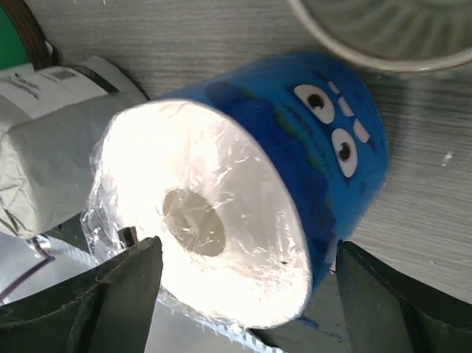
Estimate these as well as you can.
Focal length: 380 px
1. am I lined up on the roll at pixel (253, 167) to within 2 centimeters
No
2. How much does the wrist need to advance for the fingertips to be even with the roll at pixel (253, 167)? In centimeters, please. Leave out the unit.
0.6
